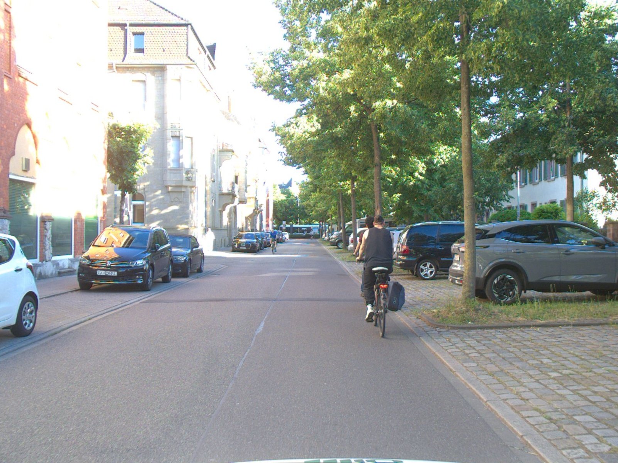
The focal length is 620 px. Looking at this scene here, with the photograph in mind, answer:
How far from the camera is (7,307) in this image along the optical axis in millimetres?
8551

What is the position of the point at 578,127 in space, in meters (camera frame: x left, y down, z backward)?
(-8.96, -3.30, -20.53)

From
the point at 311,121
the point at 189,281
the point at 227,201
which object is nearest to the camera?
the point at 189,281

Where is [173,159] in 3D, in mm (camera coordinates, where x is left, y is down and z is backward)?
(8881, -4527, -41083)

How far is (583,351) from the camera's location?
291 inches

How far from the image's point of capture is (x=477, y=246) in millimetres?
10491

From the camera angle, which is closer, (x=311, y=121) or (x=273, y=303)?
(x=273, y=303)

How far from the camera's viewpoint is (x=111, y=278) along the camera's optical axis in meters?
15.8

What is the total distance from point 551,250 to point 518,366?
19.1 ft

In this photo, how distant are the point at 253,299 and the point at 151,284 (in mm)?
4030

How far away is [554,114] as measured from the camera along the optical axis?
1939 centimetres

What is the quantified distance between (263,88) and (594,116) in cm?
1099

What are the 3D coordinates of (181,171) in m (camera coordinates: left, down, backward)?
(8.34, -3.71, -40.87)

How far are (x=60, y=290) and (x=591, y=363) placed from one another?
12.8 m

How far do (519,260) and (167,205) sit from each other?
32.1 metres

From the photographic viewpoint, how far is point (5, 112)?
1627 cm

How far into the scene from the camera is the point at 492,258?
40.2 feet

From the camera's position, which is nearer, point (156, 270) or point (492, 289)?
point (492, 289)

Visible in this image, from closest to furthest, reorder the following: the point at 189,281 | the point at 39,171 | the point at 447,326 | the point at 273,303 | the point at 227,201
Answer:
the point at 447,326, the point at 273,303, the point at 39,171, the point at 189,281, the point at 227,201

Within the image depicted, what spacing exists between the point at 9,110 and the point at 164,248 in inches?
209

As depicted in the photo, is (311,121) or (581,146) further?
(311,121)

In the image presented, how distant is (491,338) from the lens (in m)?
8.54

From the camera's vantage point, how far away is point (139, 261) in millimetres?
15902
